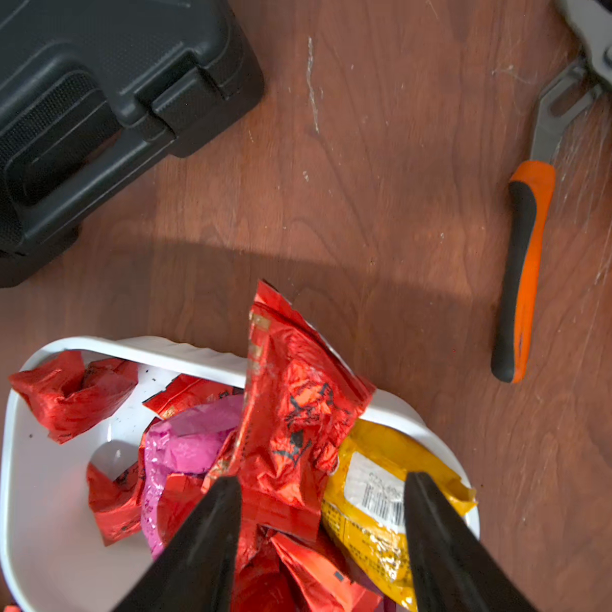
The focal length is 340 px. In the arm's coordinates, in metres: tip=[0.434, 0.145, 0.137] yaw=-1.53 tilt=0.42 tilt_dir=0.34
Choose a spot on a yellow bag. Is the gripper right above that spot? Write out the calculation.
Yellow bag: pixel (380, 453)
Where the gripper would land: (339, 438)
Offset right in the image ≈ 0.016 m
Offset up in the image ≈ -0.012 m
Image right, in the arm's axes = (cos(yaw), sin(yaw)) = (cos(-1.53), sin(-1.53)) = (0.041, -0.999)
Image up, in the arm's axes = (-sin(yaw), cos(yaw)) = (0.999, 0.041)
Move = offset right · image right + offset up · image up = 0.016 · (0.041, -0.999) + (-0.012) · (0.999, 0.041) = (-0.011, -0.016) m
Target = tip + move = (0.434, 0.145) + (-0.011, -0.016) = (0.423, 0.129) m
Length of the move = √((-0.011)² + (-0.016)²) = 0.019 m
Lined up (within 0.02 m)? 0.019 < 0.02, so yes
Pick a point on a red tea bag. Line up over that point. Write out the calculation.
Red tea bag: pixel (71, 393)
Where the gripper would land: (339, 438)
Offset right in the image ≈ -0.146 m
Offset up in the image ≈ -0.003 m
Image right, in the arm's axes = (cos(yaw), sin(yaw)) = (cos(-1.53), sin(-1.53)) = (0.041, -0.999)
Image up, in the arm's axes = (-sin(yaw), cos(yaw)) = (0.999, 0.041)
Move = offset right · image right + offset up · image up = -0.146 · (0.041, -0.999) + (-0.003) · (0.999, 0.041) = (-0.009, 0.146) m
Target = tip + move = (0.434, 0.145) + (-0.009, 0.146) = (0.425, 0.291) m
Length of the move = √((-0.009)² + 0.146²) = 0.146 m
Lined up before moving (within 0.02 m)? 0.146 ≥ 0.02, so no
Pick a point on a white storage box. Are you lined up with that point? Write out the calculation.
White storage box: pixel (64, 572)
Where the gripper would land: (339, 438)
Offset right in the image ≈ -0.172 m
Offset up in the image ≈ -0.114 m
Image right, in the arm's axes = (cos(yaw), sin(yaw)) = (cos(-1.53), sin(-1.53)) = (0.041, -0.999)
Image up, in the arm's axes = (-sin(yaw), cos(yaw)) = (0.999, 0.041)
Move = offset right · image right + offset up · image up = -0.172 · (0.041, -0.999) + (-0.114) · (0.999, 0.041) = (-0.121, 0.167) m
Target = tip + move = (0.434, 0.145) + (-0.121, 0.167) = (0.313, 0.312) m
Length of the move = √((-0.121)² + 0.167²) = 0.206 m
Lined up (within 0.02 m)? 0.206 ≥ 0.02, so no
